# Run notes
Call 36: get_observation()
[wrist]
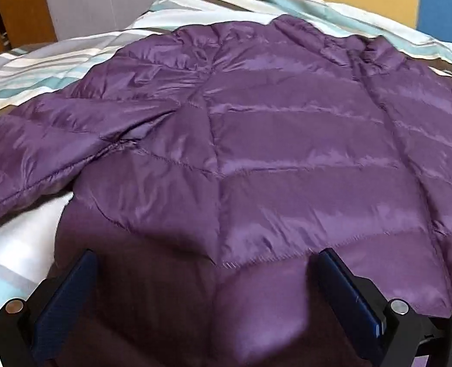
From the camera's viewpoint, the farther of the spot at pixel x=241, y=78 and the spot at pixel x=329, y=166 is the spot at pixel x=241, y=78.
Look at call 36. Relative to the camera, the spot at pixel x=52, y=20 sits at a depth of 106.6cm.
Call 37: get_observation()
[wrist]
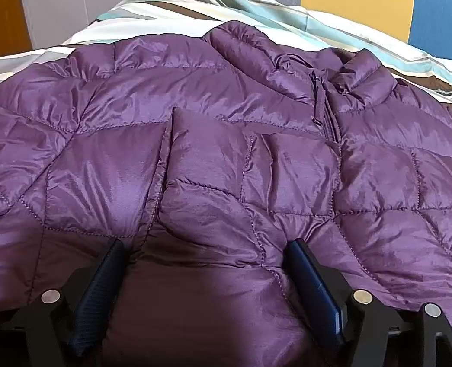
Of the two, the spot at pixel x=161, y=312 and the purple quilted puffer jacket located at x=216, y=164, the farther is the purple quilted puffer jacket located at x=216, y=164.
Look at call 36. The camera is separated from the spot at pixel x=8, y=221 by 14.4cm.
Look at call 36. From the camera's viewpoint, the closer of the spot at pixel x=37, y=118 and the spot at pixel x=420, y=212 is the spot at pixel x=420, y=212.
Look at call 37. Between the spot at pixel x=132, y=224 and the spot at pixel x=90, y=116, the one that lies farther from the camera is the spot at pixel x=90, y=116.
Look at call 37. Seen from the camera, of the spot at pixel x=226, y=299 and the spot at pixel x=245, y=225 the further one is the spot at pixel x=245, y=225.
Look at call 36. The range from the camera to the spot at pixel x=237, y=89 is 19.3cm.
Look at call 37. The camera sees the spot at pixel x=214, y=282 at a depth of 8.9cm.
